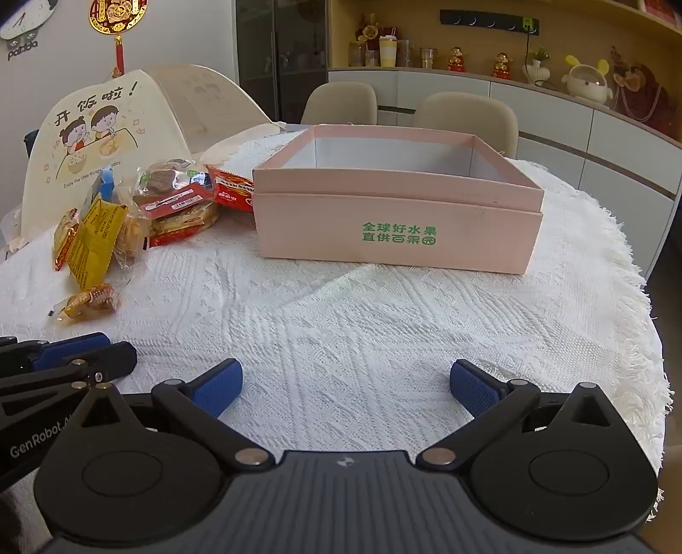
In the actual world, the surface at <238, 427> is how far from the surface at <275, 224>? 13.9 cm
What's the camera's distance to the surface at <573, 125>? 84.2 cm
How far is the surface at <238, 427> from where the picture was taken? 12.4 cm
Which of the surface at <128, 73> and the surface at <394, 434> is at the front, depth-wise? The surface at <394, 434>
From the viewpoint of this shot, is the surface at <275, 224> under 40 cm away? Yep
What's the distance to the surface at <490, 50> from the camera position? 105.6 cm
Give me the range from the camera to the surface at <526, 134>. 98.8 cm
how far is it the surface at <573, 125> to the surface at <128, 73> 135.9 cm
